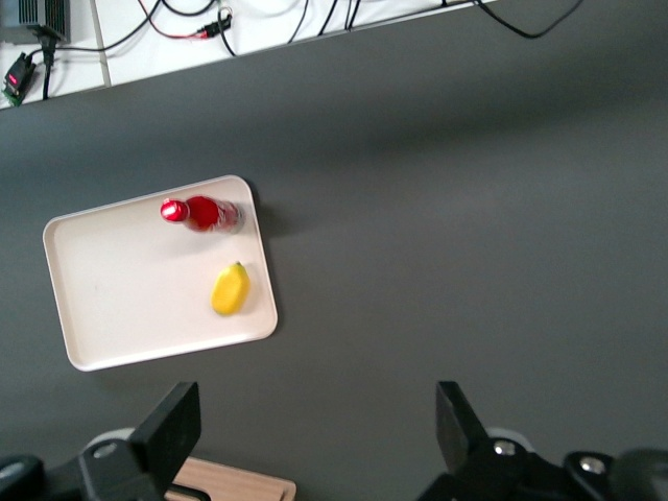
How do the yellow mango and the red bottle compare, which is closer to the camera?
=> the red bottle
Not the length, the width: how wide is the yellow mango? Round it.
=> 5 cm
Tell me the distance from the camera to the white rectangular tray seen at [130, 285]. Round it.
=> 67 cm
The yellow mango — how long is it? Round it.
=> 8 cm
